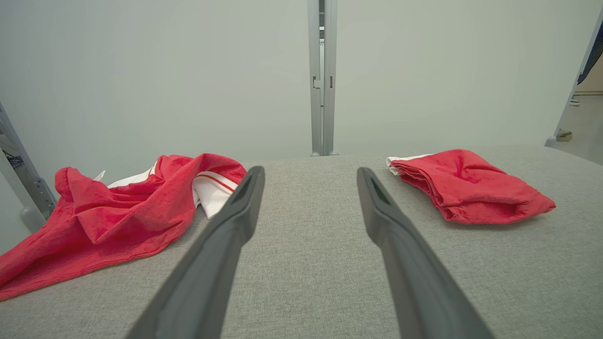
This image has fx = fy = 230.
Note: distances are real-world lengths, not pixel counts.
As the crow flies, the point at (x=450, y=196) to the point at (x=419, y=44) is 621 mm.
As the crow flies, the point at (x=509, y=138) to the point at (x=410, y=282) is 1160 mm.
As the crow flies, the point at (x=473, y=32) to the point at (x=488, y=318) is 845 mm.
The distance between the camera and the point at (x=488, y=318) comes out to 195 mm.
